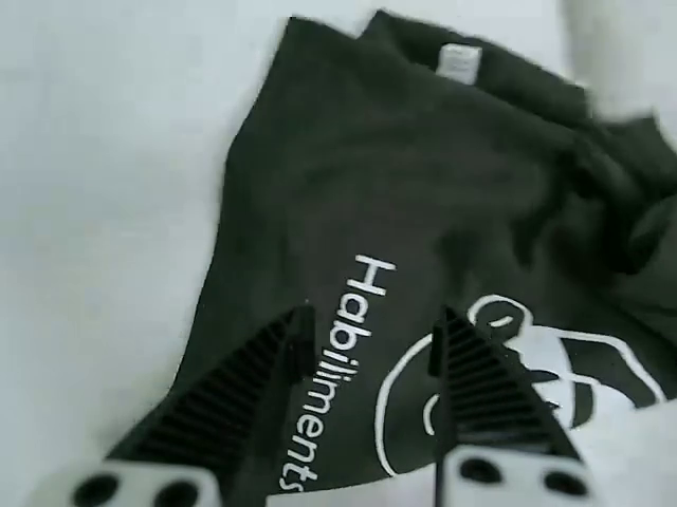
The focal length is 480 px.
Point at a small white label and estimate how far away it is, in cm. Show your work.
Location: (460, 64)
Edge pixels: (439, 58), (478, 66)
Span in pixels = √((478 - 439)² + (66 - 58)²) = 40 px
Actual span ≈ 1.8 cm
Distance from the camera = focal length × actual span / span in pixels = 480 × 1.8 / 40 = 21.6 cm
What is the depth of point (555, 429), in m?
0.084
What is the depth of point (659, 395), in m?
0.222
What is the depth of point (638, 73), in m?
0.211
